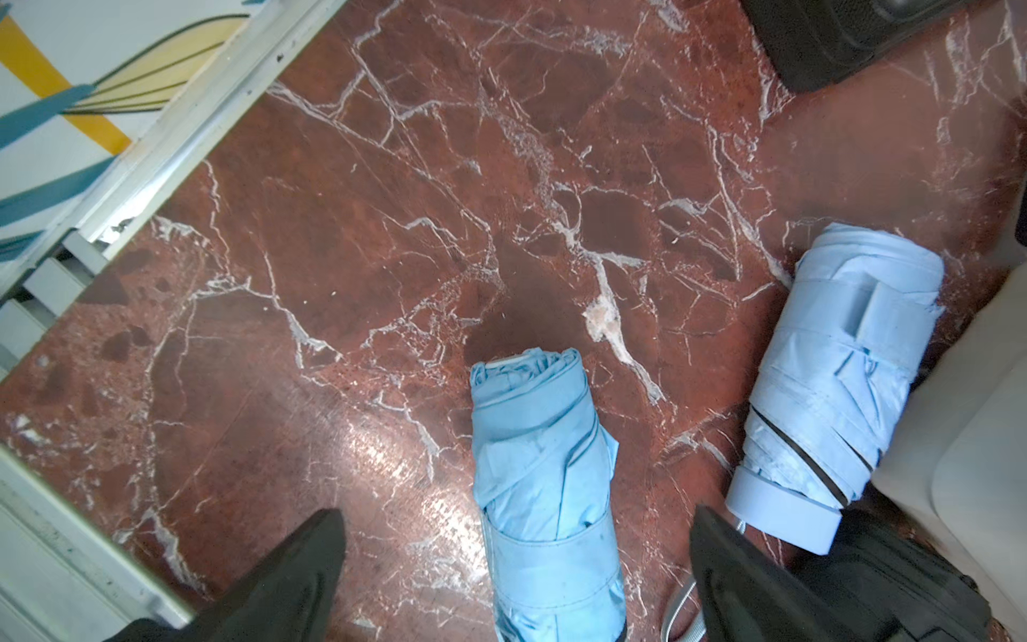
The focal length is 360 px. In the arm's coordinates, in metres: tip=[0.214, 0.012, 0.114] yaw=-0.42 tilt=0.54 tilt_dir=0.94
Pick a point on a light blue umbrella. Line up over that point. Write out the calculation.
Light blue umbrella: at (543, 449)
Spot straight below the gripper: (496, 454)
Error right in the image ≈ 0.018 m
Error up in the image ≈ 0.003 m
Image right, in the arm's axes = (cos(yaw), sin(yaw)) = (cos(-0.42), sin(-0.42)) = (0.913, -0.408)
Image up, in the arm's axes = (-sin(yaw), cos(yaw)) = (0.408, 0.913)
Move = error right * image right + error up * image up = 0.018 * (0.913, -0.408) + 0.003 * (0.408, 0.913) = (0.018, -0.005) m
New position = tip + move = (0.214, 0.012) + (0.018, -0.005) = (0.232, 0.007) m
Distance to move = sqrt(0.018^2 + (-0.005)^2) = 0.019 m
Lined up before the move (within 0.02 m)? 0.019 < 0.02, so yes
